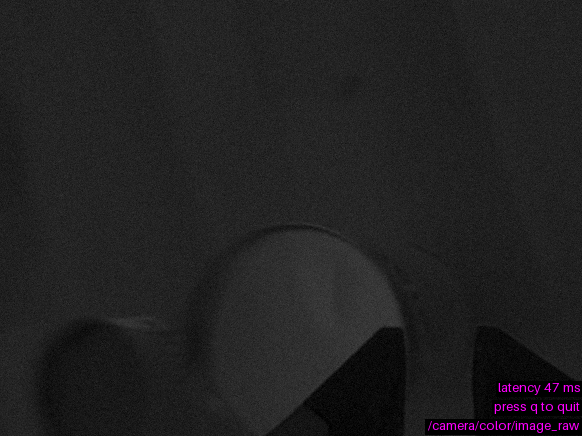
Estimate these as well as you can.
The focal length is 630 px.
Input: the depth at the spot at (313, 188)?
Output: Close to 28.4 cm.
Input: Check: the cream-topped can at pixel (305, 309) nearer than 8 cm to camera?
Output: Nope.
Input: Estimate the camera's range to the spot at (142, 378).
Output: About 28.2 cm.
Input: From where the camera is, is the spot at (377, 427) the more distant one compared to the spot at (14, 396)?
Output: Nope.
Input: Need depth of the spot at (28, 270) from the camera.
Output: Somewhere near 35.7 cm.
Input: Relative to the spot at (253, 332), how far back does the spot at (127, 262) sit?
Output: The spot at (127, 262) is 14.9 cm farther back.
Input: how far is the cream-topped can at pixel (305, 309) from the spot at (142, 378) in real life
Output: I'd say 13.7 cm.
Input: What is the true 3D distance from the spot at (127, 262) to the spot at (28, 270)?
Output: About 6.6 cm, straight-line.
